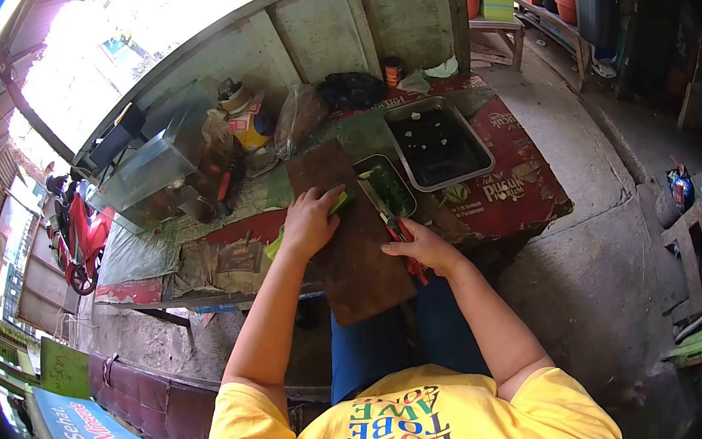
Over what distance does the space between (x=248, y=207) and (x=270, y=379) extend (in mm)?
507

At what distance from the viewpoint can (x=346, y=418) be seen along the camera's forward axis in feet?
0.824

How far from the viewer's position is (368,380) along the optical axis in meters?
0.488

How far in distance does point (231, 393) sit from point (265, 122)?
0.778 m

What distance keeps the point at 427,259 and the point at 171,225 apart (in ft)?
2.811

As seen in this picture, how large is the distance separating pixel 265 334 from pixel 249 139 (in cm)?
64.3

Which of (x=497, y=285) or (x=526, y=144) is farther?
(x=497, y=285)

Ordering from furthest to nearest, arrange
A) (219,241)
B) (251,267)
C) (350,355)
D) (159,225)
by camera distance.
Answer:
(159,225) > (219,241) > (251,267) > (350,355)

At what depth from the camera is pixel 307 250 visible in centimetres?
42.7

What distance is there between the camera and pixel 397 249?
17.58 inches

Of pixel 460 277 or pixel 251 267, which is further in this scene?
pixel 251 267

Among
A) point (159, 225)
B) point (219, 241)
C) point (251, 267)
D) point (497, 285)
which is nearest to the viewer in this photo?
point (251, 267)

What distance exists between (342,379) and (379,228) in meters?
0.349

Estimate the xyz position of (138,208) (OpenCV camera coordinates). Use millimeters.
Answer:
(-883, -38, 811)

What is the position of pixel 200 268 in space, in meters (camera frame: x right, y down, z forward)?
(-0.441, 0.145, 0.659)

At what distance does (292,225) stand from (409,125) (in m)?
0.457

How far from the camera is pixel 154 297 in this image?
66.0 centimetres

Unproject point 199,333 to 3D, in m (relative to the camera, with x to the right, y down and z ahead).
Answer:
(-0.940, 0.715, 1.299)

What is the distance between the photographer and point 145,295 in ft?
2.214

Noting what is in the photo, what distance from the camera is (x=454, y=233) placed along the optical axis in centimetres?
51.7

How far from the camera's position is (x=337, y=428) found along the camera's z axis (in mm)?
235

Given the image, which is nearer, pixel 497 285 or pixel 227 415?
pixel 227 415

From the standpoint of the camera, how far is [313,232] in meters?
0.435
